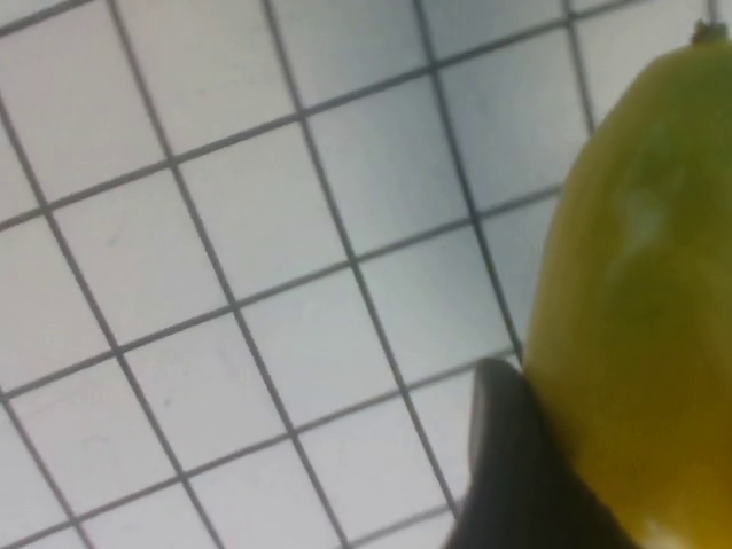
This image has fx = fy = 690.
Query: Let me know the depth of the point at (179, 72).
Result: 0.20 m
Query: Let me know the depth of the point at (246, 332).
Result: 0.22 m
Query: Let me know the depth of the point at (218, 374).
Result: 0.23 m
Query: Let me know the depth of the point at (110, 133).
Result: 0.20 m
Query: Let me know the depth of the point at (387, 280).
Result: 0.22 m
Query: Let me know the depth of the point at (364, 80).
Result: 0.21 m
